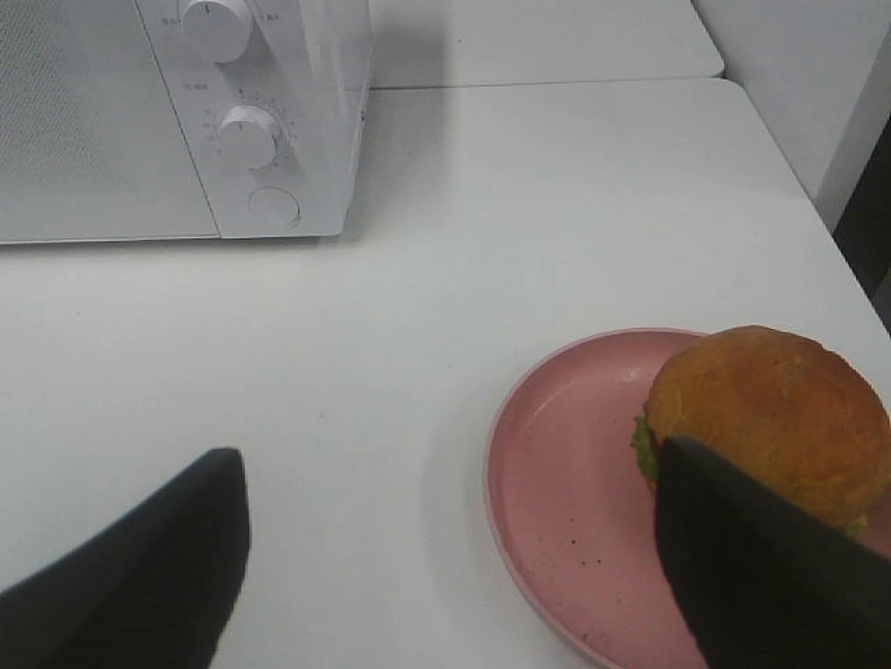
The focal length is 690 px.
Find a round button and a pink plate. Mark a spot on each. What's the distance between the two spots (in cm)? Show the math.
Round button: pixel (217, 27), depth ≈ 38.6 cm
Pink plate: pixel (567, 495), depth ≈ 37.6 cm
Offset in the image plane ≈ 31.8 cm
Depth offset = 38.6 - 37.6 = 1.0 cm
Total distance = √(offset in the image plane² + depth offset²) = √(31.8² + 1.0²) = 31.8 cm
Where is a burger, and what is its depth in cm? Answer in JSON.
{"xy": [771, 400], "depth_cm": 28.7}
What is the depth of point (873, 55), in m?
0.469
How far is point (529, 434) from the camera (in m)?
0.402
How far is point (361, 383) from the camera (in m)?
0.434
